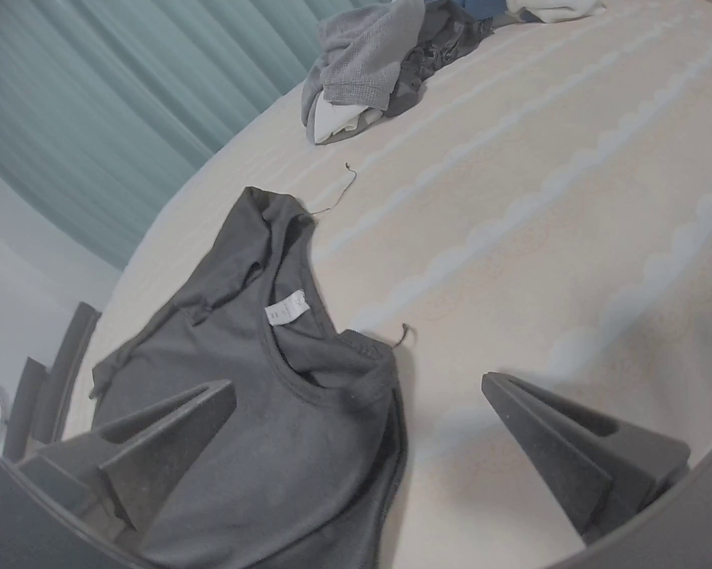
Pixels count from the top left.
> How far back from the lens is the spot at pixel 490,48? Measure in inches.
9 in
> Depth of the spot at pixel 445,194 from the viewer? Measure in inches.
7 in
> Looking at this photo, what's the depth of the spot at pixel 206,100? Measure in inches.
44 in
